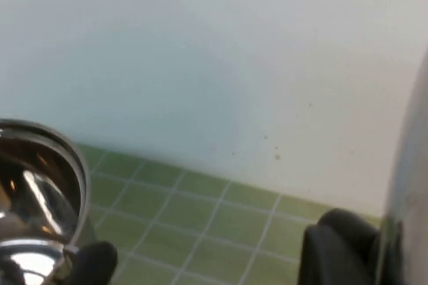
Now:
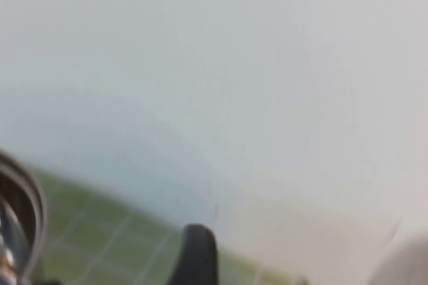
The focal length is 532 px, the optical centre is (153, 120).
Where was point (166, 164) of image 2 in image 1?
[213, 114]
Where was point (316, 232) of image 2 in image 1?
[393, 163]
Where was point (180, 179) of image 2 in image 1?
[230, 128]
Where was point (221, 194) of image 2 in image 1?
[278, 137]
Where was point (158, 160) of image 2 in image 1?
[203, 110]
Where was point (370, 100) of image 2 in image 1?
out of view
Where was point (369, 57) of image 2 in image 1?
out of view
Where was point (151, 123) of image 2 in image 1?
[189, 70]
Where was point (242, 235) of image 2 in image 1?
[308, 178]
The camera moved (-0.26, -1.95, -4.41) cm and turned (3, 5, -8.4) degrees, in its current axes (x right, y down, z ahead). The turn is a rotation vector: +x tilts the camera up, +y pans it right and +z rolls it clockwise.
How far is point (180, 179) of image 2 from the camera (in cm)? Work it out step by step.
Same point in image 1: (230, 128)
Lens distortion: small
Without the rotation = (230, 128) rotated by (-3, -5, 8.4) degrees = (179, 163)
Shift in y = 163 - 179 = -16 px
Pixels from centre = 163 - 120 = 43 px
Depth = (focal length × move down - pixels from centre × move ahead) / shift = (532 × (-1.95) - 43 × (-4.41)) / (-16) = (-1037.4 - (-189.63)) / (-16) = -847.77 / (-16) = 53.0 cm
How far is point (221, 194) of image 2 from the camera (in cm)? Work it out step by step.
Same point in image 1: (278, 137)
Lens distortion: small
Without the rotation = (278, 137) rotated by (-3, -5, 8.4) degrees = (225, 179)
Shift in y = 179 - 194 = -15 px
Pixels from centre = 179 - 120 = 59 px
Depth = (focal length × move down - pixels from centre × move ahead) / shift = (532 × (-1.95) - 59 × (-4.41)) / (-15) = (-1037.4 - (-260.19)) / (-15) = -777.21 / (-15) = 51.8 cm
